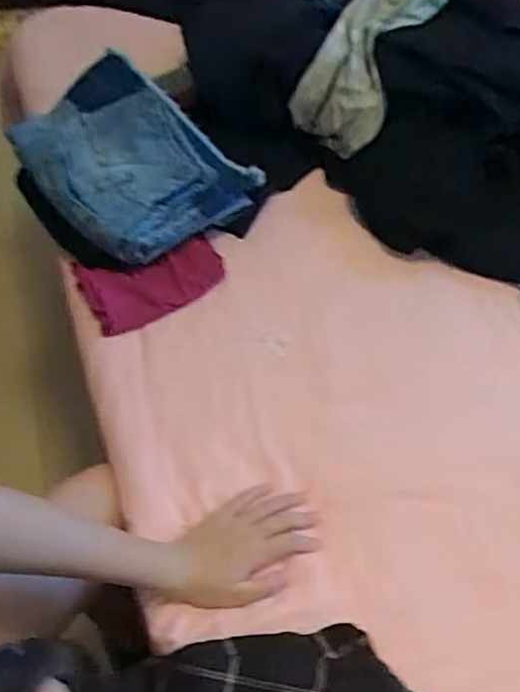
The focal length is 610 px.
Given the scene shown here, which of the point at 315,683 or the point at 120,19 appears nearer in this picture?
the point at 315,683

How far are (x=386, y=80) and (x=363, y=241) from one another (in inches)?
8.22

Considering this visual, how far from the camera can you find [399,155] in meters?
0.87

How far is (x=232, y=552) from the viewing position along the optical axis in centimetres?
52.5

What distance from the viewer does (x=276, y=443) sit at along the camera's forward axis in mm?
639

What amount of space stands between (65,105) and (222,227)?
0.26m

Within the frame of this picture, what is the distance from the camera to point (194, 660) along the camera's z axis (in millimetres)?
479

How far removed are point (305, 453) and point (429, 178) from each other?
1.520 ft

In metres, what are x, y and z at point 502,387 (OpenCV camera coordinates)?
(0.272, 0.048, 0.675)

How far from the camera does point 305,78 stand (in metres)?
0.83

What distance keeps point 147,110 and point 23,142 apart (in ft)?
0.53

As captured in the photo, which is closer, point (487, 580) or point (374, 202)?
point (487, 580)

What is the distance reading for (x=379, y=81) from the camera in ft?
2.78

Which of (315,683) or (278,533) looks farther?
(278,533)

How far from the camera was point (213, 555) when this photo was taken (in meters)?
0.52

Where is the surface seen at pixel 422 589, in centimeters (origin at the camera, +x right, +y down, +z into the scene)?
(15.0, 22.5, 53.3)

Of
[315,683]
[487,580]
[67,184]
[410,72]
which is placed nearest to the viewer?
[315,683]

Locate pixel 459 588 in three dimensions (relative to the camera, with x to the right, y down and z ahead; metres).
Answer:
(0.185, 0.225, 0.534)

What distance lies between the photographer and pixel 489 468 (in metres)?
0.62

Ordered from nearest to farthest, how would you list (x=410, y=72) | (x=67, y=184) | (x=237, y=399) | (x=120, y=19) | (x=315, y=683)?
(x=315, y=683) < (x=237, y=399) < (x=67, y=184) < (x=410, y=72) < (x=120, y=19)

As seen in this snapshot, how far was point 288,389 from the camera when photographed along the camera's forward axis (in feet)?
2.23

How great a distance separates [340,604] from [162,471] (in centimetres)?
22.8

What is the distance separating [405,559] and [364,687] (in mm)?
131
